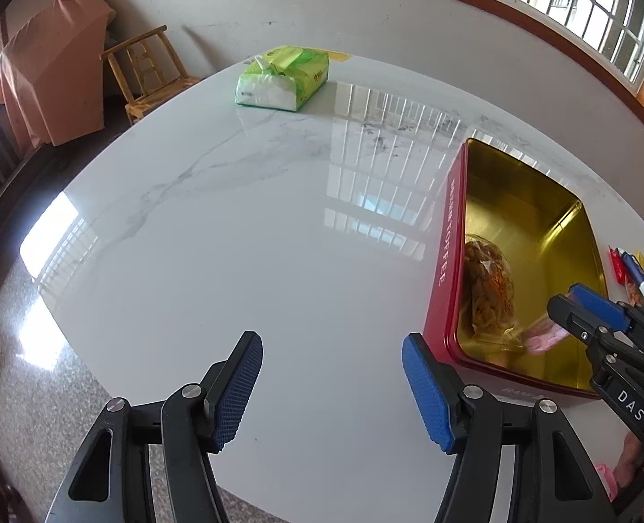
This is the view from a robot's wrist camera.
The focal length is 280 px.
Which is nearer in depth, the spot at column 432, row 95 or the spot at column 203, row 77? spot at column 432, row 95
Where along the depth axis is the spot at column 485, row 292, counting from the camera, in centimeters? Leave out the unit. 17.7
Determine whether the spot at column 299, row 178 or the spot at column 439, row 132 is closer to the camera. spot at column 299, row 178
Let me know the depth of the spot at column 279, row 248. (Unit: centimeters) Leave out the unit. 21.6
